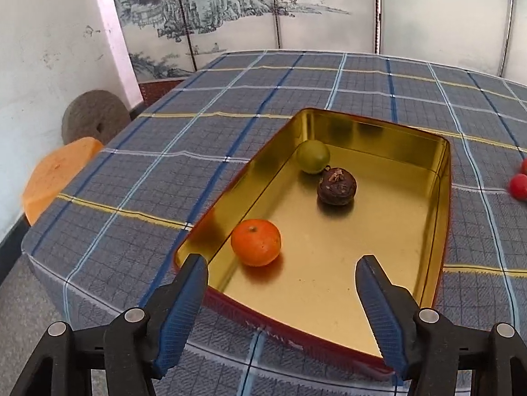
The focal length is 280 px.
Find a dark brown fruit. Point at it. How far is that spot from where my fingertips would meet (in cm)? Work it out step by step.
Where the fingertips would meet: pixel (279, 258), depth ~ 13.1 cm
Dark brown fruit: pixel (337, 187), depth ~ 26.3 cm
Forward = object depth - fingertip depth = 26.3 - 13.1 = 13.2 cm
Right of the fingertips ~ 5.4 cm
Down from the fingertips ~ -3.2 cm
Total distance = sqrt(forward**2 + right**2 + down**2) = sqrt(13.2**2 + 5.4**2 + (-3.2)**2) = 14.6 cm
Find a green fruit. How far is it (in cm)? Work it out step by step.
Location: (312, 157)
Edges: (296, 161), (329, 152)
Apparent span = sqrt((329 - 296)**2 + (161 - 152)**2) = 34 px
True span ~ 3.6 cm
Distance from the camera = focal length * true span / apparent span = 280 * 3.6 / 34 = 29.6 cm
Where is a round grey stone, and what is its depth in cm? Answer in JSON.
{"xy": [93, 115], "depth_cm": 133.2}
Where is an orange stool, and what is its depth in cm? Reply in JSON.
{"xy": [58, 172], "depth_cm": 68.1}
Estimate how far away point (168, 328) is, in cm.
7.1
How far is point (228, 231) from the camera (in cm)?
25.4
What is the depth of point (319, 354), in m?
0.155
